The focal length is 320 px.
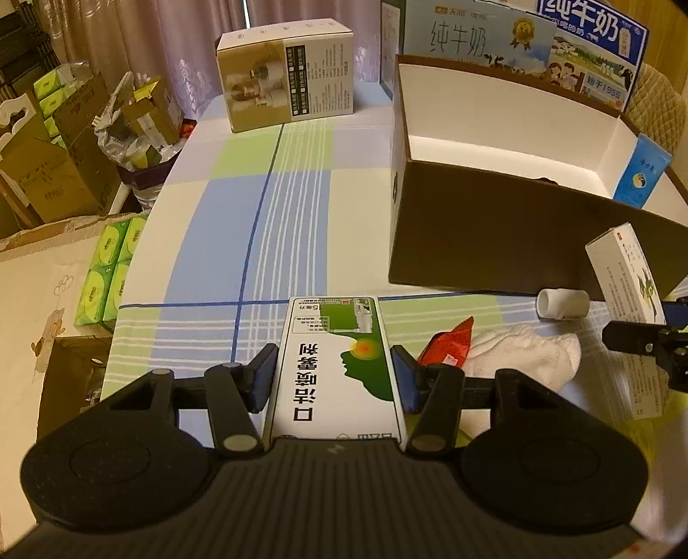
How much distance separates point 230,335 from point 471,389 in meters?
0.20

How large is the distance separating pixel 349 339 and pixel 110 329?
1.677 feet

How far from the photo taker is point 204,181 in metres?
0.35

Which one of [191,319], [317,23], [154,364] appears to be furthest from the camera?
[317,23]

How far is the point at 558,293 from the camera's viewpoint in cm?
22.8

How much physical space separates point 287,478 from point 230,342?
0.654ft

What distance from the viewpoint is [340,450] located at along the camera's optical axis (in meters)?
0.06

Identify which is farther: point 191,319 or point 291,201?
point 291,201

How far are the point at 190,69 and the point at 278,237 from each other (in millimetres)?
1325

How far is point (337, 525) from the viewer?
4.0 cm

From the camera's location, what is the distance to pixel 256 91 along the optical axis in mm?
366

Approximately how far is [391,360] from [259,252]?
0.20m

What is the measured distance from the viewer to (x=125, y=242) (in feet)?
1.77

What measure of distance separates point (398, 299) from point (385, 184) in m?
0.14

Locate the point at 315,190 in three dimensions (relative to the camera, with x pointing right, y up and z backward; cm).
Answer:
(-3.1, 9.4, -33.3)

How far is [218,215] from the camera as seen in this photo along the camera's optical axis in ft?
1.03

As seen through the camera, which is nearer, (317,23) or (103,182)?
(317,23)

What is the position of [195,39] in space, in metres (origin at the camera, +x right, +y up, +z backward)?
(-0.622, 1.013, -0.967)

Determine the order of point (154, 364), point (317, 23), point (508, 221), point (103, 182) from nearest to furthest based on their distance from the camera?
point (508, 221), point (154, 364), point (317, 23), point (103, 182)

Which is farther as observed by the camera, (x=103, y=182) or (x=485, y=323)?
(x=103, y=182)

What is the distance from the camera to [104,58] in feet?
2.89

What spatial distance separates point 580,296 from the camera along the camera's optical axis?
0.731 feet

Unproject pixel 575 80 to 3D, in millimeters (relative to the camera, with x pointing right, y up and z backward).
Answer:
(435, 367, -393)
